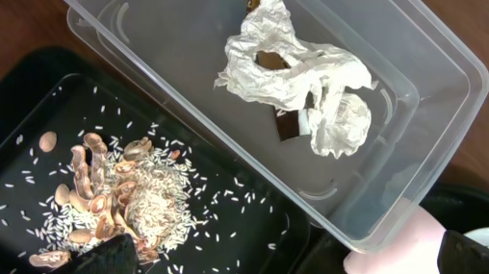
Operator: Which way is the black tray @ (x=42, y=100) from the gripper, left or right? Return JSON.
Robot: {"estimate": "left"}
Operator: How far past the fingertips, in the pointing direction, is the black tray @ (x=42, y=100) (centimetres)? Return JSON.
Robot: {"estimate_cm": 18.8}
